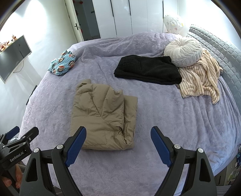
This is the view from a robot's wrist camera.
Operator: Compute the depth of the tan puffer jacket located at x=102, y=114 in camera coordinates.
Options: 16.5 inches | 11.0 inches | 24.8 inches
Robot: 11.0 inches
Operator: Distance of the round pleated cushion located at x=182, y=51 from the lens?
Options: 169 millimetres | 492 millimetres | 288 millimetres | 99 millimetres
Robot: 492 millimetres
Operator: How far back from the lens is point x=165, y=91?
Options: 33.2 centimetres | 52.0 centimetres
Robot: 52.0 centimetres
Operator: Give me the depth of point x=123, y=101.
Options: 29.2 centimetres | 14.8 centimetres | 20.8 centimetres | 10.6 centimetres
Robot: 29.2 centimetres
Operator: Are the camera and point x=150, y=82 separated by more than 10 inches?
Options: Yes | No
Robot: Yes
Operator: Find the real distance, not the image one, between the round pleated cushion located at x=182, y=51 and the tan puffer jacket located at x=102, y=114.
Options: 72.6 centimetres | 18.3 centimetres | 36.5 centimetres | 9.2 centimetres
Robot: 72.6 centimetres
